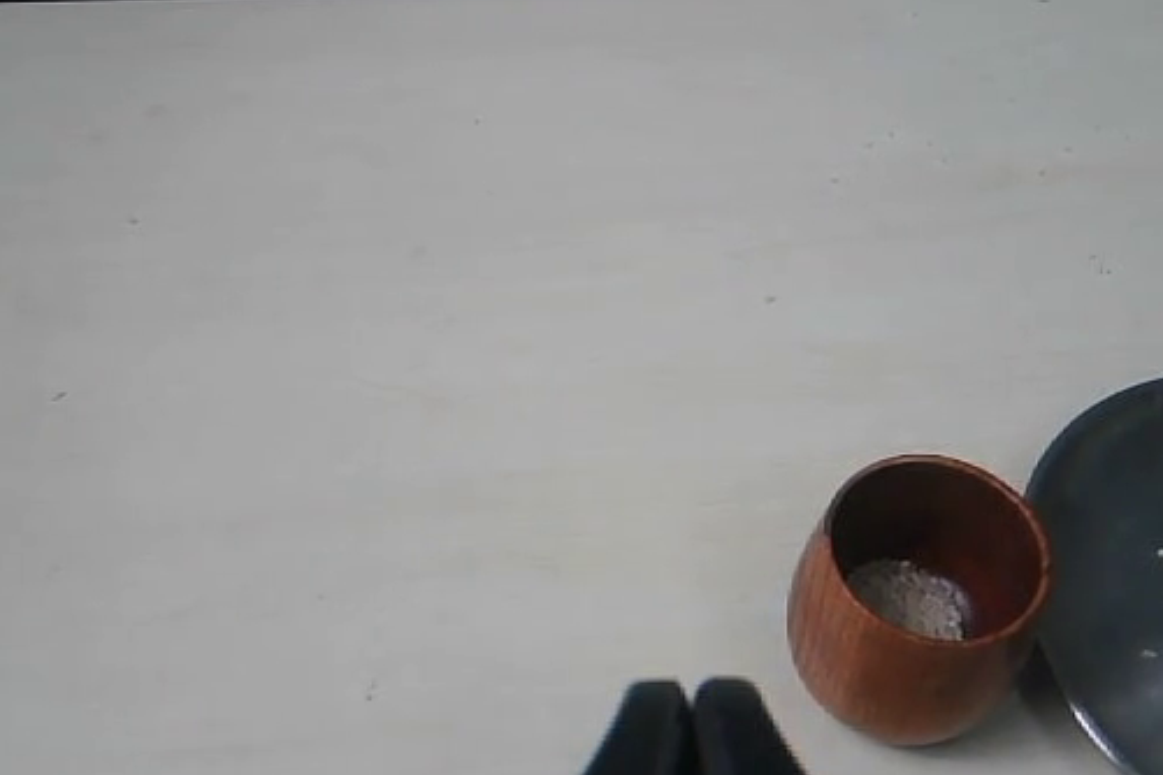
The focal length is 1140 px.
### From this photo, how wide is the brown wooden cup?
Looks like 2.8 inches.

